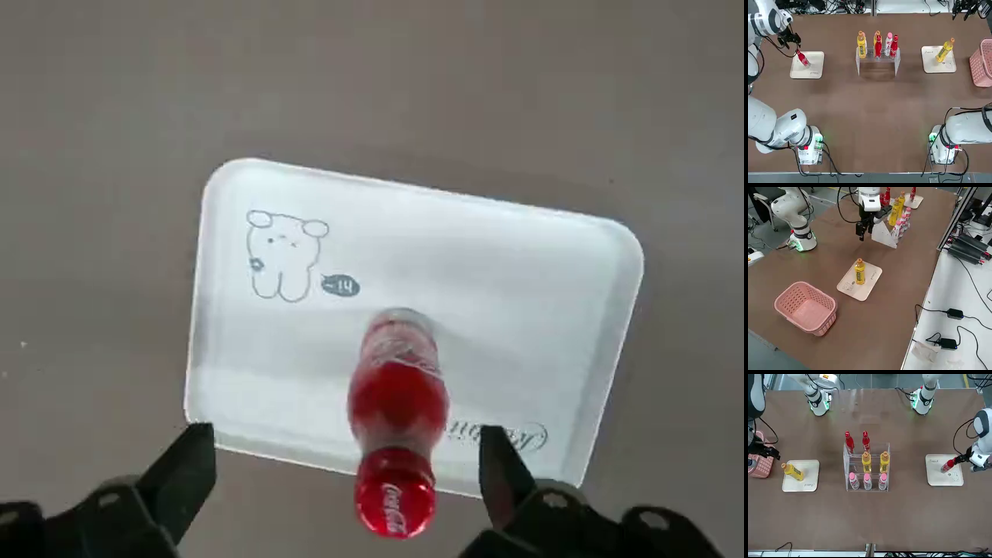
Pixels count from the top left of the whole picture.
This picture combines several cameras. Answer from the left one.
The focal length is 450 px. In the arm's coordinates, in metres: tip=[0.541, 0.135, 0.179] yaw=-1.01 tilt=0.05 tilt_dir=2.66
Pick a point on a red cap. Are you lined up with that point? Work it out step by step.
Red cap: pixel (396, 505)
Spot straight below the gripper: (366, 362)
Offset right in the picture: about 0.016 m
Offset up in the picture: about -0.023 m
Picture right, in the arm's axes = (cos(yaw), sin(yaw)) = (cos(-1.01), sin(-1.01)) = (0.532, -0.847)
Picture up, in the arm's axes = (-sin(yaw), cos(yaw)) = (0.847, 0.532)
Move = offset right * picture right + offset up * picture up = 0.016 * (0.532, -0.847) + (-0.023) * (0.847, 0.532) = (-0.011, -0.026) m
Target = tip + move = (0.541, 0.135) + (-0.011, -0.026) = (0.530, 0.109) m
Distance to move = sqrt((-0.011)^2 + (-0.026)^2) = 0.028 m
Lined up (within 0.02 m)? 0.028 >= 0.02, so no
